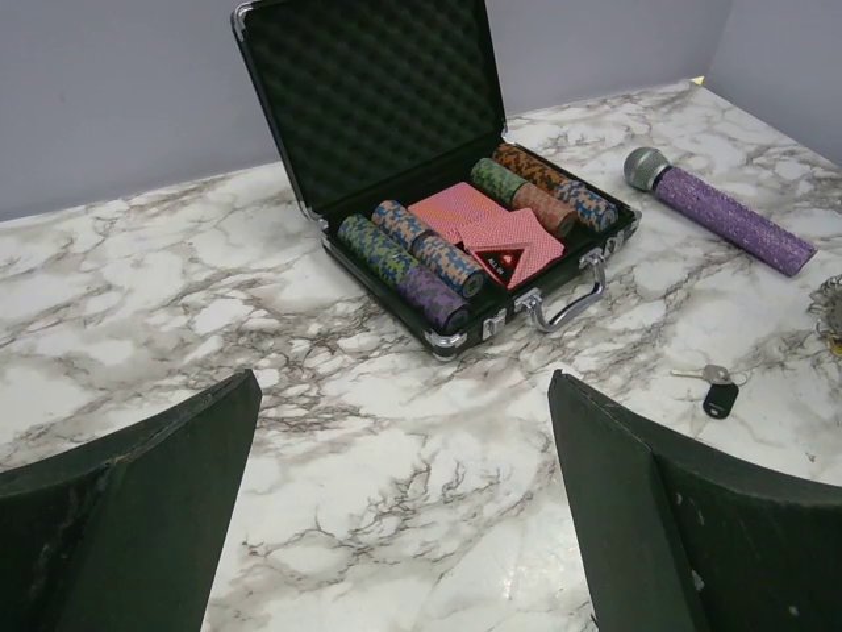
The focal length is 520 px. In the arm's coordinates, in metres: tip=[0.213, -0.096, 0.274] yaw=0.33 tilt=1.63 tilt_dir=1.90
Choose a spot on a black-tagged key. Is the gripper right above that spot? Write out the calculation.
Black-tagged key: pixel (720, 398)
Going straight down, the gripper lands at: (409, 619)
Gap right in the picture ≈ 0.275 m
Gap up in the picture ≈ 0.173 m
Picture right, in the arm's axes = (cos(yaw), sin(yaw)) = (cos(0.33), sin(0.33)) = (0.946, 0.324)
Picture up, in the arm's axes = (-sin(yaw), cos(yaw)) = (-0.324, 0.946)
Move = gap right × picture right + gap up × picture up = 0.275 × (0.946, 0.324) + 0.173 × (-0.324, 0.946) = (0.204, 0.253) m
Goal = tip + move = (0.213, -0.096) + (0.204, 0.253) = (0.417, 0.157) m
Length of the move = √(0.204² + 0.253²) = 0.325 m
Lined up (within 0.02 m)? 0.325 ≥ 0.02, so no
